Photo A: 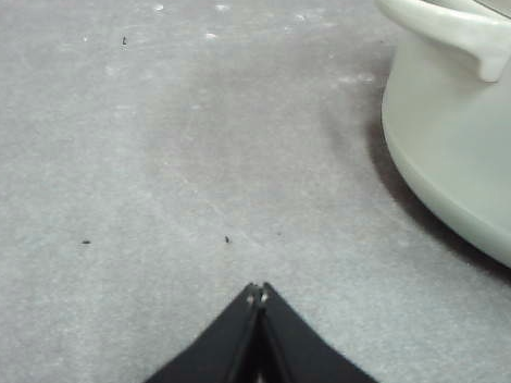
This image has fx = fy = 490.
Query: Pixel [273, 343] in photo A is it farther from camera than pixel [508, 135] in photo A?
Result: No.
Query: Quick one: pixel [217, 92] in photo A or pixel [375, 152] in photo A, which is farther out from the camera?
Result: Pixel [217, 92] in photo A.
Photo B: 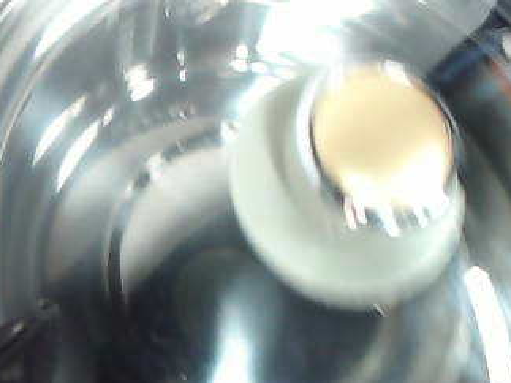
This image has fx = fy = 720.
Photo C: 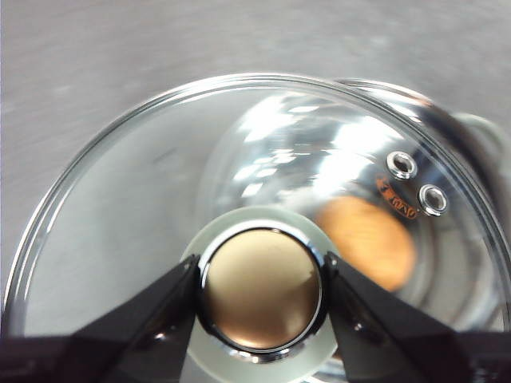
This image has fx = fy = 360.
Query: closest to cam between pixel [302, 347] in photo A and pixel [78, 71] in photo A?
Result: Pixel [302, 347] in photo A.
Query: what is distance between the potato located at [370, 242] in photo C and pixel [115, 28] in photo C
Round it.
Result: Roughly 44 cm.
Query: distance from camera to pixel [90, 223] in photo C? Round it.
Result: Roughly 40 cm.
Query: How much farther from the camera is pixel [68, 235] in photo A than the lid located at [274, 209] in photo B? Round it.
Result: 7 cm.
